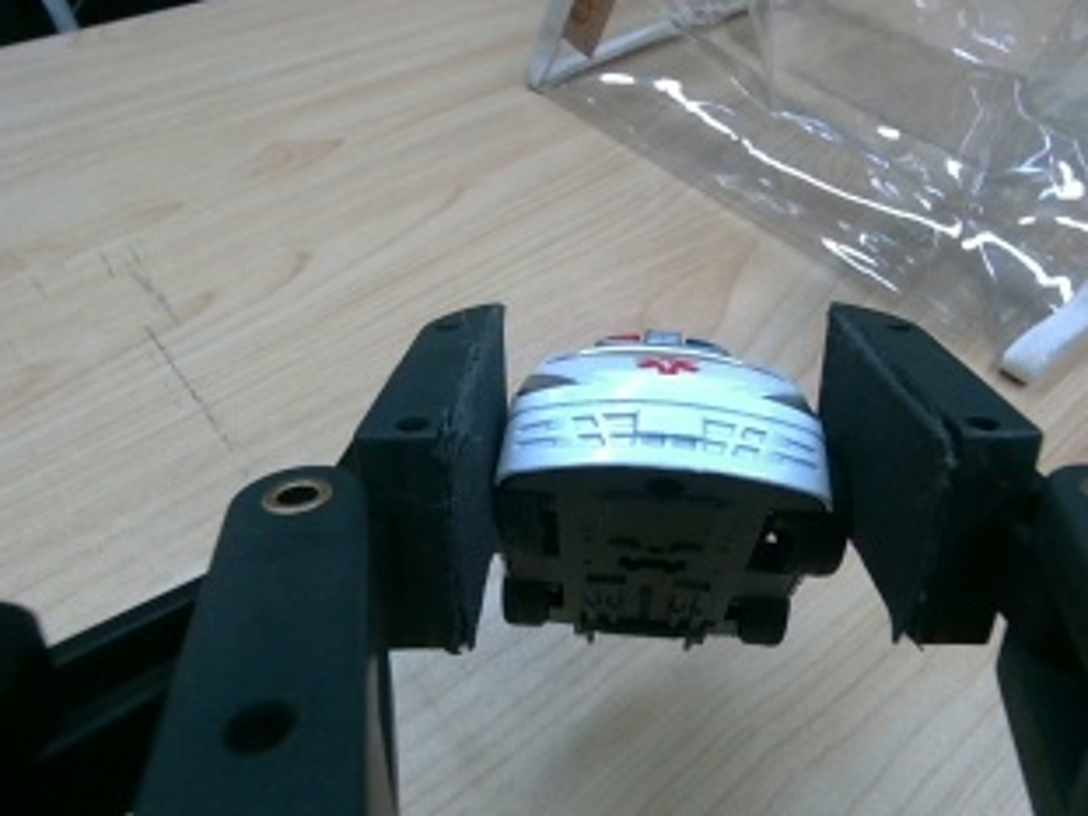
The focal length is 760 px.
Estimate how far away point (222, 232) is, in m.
0.265
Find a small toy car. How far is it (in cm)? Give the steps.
Pixel: (666, 523)
Opposite edges: (498, 495), (826, 482)
Apparent span = √((826 − 498)² + (495 − 482)²) = 328 px
Actual span ≈ 4.1 cm
Depth = focal length × actual span ÷ apparent span = 760 × 4.1 ÷ 328 = 9.5 cm
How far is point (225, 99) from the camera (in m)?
0.331
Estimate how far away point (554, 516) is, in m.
0.096
